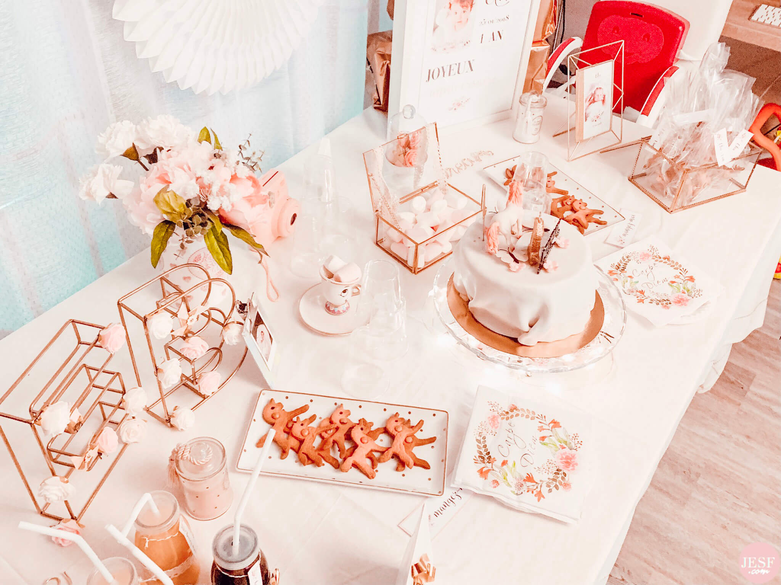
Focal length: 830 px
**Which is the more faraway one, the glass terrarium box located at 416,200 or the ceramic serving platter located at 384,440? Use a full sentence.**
In this photo, of the glass terrarium box located at 416,200 and the ceramic serving platter located at 384,440, the more distant one is the glass terrarium box.

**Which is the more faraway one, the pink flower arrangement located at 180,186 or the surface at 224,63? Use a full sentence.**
In this photo, of the pink flower arrangement located at 180,186 and the surface at 224,63, the more distant one is the surface at 224,63.

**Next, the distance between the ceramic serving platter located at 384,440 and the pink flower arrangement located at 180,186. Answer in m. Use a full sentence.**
Measured point to point, the ceramic serving platter located at 384,440 and the pink flower arrangement located at 180,186 are 0.51 m apart.

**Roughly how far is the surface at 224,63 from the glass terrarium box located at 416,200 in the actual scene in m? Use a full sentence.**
Measured in 3D, the distance from the surface at 224,63 to the glass terrarium box located at 416,200 is 0.45 m.

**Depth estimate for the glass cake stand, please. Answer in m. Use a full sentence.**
From the lens, the glass cake stand is about 1.34 m away.

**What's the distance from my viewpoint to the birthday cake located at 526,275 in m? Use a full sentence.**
From the viewpoint of this photo, the birthday cake located at 526,275 is 1.34 m away.

